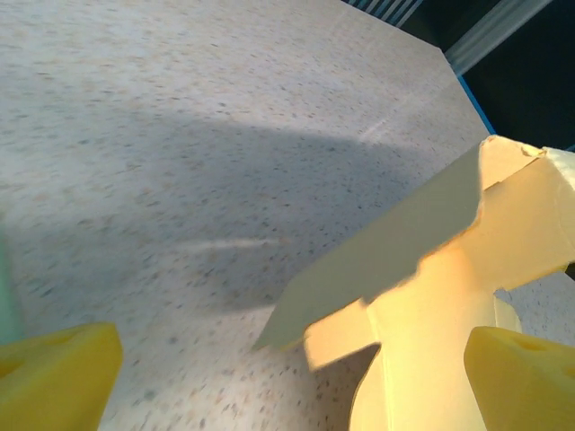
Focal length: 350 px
Relative to the camera, the box @ (422, 237) sits at a depth of 8.8 cm.
Point (262, 263) is at a depth of 22.9 cm.
Point (312, 229) lies at roughly 26.6 cm from the camera.
Of point (115, 338) and point (248, 409), the camera is closer to point (115, 338).
As for point (29, 398) and point (5, 139), the farther away is point (5, 139).
The distance between the lens and point (106, 187) is 19.7 cm.
